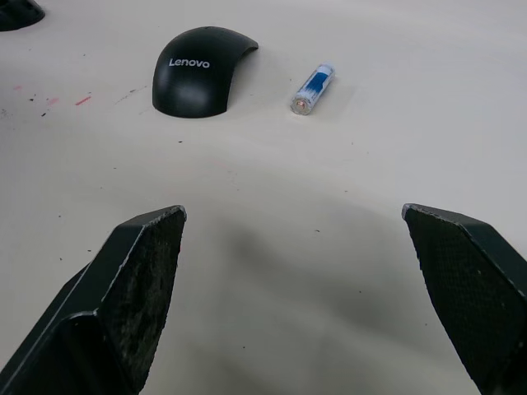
the depth at the battery?
[A] 0.190 m
[B] 0.119 m
Answer:
[A]
Looking at the picture, what's the actual width of the battery?
[A] 0.051 m
[B] 0.025 m
[C] 0.012 m
Answer:
[C]
How much distance lies between the battery located at (306, 98) and the glossy mouse cover located at (196, 63), point to point?
[A] 0.068 m
[B] 0.122 m
[C] 0.217 m
[D] 0.038 m
Answer:
[A]
Looking at this photo, what's the depth of the glossy mouse cover located at (196, 63)?
[A] 0.191 m
[B] 0.354 m
Answer:
[A]
